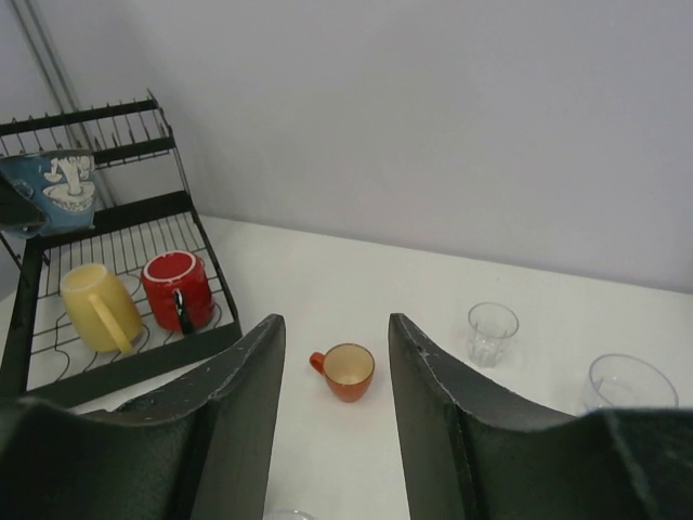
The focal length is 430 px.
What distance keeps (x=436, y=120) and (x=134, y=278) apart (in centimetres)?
56.2

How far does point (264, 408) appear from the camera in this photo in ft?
0.35

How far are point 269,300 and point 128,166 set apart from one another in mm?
470

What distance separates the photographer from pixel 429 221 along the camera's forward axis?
2.458 ft

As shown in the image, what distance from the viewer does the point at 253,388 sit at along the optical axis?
0.09m

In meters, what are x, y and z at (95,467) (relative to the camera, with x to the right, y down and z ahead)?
(-0.024, 0.020, 0.040)

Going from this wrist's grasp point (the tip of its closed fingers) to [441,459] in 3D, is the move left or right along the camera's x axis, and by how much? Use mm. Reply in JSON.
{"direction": "right", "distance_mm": 20}

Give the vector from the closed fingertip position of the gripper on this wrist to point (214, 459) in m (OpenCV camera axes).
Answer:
(-0.017, 0.011, -0.083)

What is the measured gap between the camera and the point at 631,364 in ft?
1.55

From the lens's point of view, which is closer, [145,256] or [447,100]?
[447,100]

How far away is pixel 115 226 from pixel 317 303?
451 millimetres

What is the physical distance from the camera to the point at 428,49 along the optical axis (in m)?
0.58

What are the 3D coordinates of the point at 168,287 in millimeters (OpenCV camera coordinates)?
(-236, 32, 561)

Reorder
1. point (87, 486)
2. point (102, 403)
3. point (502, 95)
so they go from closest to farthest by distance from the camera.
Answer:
point (87, 486), point (102, 403), point (502, 95)

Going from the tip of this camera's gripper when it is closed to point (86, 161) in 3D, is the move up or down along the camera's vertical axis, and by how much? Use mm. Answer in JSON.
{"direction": "up", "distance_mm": 132}

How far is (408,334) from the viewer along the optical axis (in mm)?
119

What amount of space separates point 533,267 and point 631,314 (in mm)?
164

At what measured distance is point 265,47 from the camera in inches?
25.33

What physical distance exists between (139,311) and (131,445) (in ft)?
2.24

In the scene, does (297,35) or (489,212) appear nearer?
(297,35)

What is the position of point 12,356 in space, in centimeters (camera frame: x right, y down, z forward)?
(-43.2, 12.1, 54.2)

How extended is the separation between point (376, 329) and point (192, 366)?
264 millimetres

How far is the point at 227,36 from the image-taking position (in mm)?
651

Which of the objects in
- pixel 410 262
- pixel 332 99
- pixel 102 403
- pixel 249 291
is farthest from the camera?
pixel 410 262

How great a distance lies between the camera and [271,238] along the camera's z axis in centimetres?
82.6

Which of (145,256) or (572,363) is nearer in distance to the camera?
(572,363)

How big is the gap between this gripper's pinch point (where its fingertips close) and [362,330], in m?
0.49
